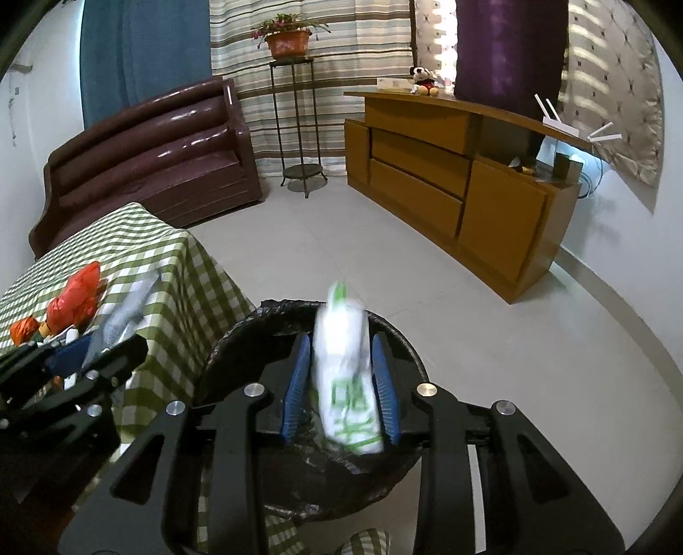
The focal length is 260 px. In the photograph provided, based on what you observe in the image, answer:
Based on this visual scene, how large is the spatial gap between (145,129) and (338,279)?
1.915 meters

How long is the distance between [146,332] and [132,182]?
202.8cm

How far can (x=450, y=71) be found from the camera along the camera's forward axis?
111.6cm

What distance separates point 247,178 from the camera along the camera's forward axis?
1.539 metres

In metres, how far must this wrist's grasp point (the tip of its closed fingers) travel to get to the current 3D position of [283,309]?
0.171

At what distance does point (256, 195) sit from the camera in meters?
1.643

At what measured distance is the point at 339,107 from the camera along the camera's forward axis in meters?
1.583

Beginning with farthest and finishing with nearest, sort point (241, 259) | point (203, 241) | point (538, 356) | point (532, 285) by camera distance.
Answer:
point (203, 241), point (241, 259), point (532, 285), point (538, 356)

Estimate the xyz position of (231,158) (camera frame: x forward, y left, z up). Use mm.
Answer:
(1514, 732, 776)

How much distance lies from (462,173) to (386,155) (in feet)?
1.690

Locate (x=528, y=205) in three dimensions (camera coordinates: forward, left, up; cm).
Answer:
(66.7, -59.8, 22.5)

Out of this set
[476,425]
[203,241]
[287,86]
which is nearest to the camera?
[476,425]

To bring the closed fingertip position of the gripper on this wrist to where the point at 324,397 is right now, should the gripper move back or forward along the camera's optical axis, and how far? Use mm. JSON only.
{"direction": "back", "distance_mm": 34}

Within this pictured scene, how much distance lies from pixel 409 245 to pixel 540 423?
37.85 inches

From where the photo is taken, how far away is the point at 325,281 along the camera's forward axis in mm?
1081

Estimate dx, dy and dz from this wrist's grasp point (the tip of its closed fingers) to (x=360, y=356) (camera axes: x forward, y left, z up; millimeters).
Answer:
(-20, -7, 2)

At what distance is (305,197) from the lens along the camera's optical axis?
170.5 cm

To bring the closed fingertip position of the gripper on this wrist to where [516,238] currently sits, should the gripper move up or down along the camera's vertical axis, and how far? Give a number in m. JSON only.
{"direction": "up", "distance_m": 0.165}

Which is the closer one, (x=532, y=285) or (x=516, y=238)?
(x=516, y=238)

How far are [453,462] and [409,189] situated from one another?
1291 millimetres

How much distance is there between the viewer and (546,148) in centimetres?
87.1

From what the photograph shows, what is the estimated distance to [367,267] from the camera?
1134 millimetres

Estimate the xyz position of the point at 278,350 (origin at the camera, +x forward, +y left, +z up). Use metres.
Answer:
(0.302, 0.076, -0.090)

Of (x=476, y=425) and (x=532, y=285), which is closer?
(x=476, y=425)

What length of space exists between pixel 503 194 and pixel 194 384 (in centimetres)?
95.5

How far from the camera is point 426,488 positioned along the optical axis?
4.3 centimetres

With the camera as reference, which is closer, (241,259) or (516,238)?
(516,238)
